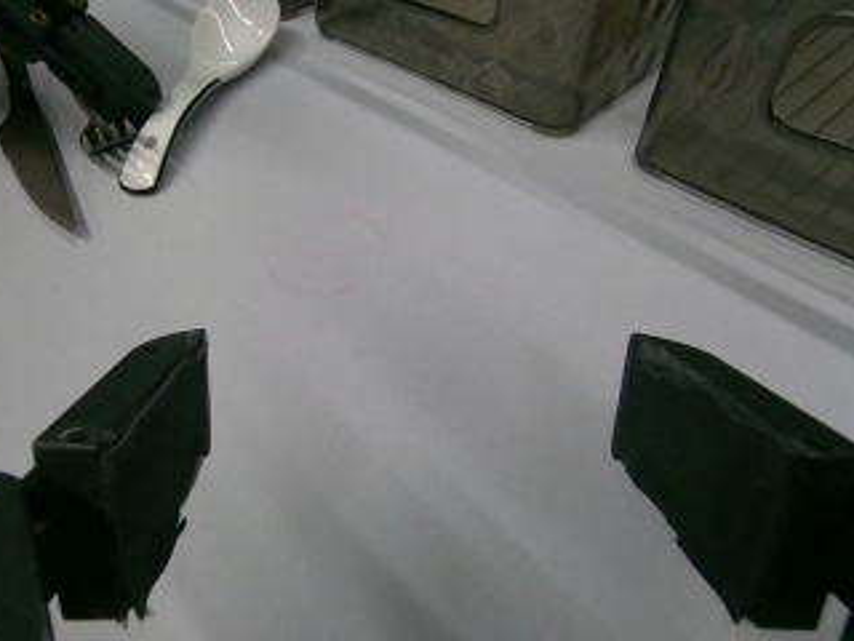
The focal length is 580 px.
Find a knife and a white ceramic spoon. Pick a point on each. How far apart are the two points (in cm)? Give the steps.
Knife: at (28, 140), depth ≈ 25.5 cm
White ceramic spoon: at (220, 46), depth ≈ 27.8 cm
Gap in the image plane ≈ 9.5 cm
Depth gap = 27.8 − 25.5 = 2.3 cm
Straight-line distance = √(gap in the image plane² + depth gap²) = √(9.5² + 2.3²) = 9.8 cm
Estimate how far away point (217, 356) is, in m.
0.170
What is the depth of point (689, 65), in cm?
17.2
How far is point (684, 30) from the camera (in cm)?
16.8
